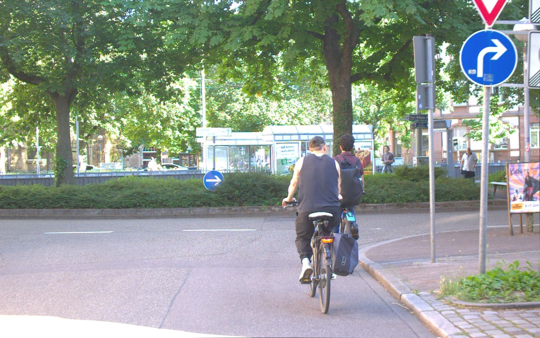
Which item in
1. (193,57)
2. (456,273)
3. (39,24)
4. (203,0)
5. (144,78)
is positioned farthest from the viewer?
(144,78)

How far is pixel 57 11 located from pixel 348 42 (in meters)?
8.22

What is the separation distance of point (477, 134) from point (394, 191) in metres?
51.0

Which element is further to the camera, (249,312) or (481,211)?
(481,211)

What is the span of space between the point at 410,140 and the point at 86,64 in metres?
51.3

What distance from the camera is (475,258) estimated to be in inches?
528

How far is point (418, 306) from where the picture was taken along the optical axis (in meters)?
9.61

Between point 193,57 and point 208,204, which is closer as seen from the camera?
point 208,204

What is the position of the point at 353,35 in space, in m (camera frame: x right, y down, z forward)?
(2.42, -3.67, 27.49)

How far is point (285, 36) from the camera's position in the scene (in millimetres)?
29485

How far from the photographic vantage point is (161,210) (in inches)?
1047

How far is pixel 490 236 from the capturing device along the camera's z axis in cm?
1727

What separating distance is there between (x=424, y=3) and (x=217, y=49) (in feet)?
21.5

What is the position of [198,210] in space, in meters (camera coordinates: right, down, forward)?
(-1.90, 1.22, 26.43)

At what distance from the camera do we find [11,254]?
53.6 feet

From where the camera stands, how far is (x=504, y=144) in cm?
7960

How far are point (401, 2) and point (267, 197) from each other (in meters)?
6.40

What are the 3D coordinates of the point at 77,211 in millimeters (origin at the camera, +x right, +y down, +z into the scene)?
(-5413, 1279, 27298)

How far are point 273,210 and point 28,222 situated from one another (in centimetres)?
651

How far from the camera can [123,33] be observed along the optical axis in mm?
32216

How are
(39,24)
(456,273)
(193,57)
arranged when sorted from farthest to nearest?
(193,57) > (39,24) > (456,273)

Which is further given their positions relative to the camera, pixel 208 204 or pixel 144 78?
pixel 144 78

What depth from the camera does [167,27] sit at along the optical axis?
102 ft
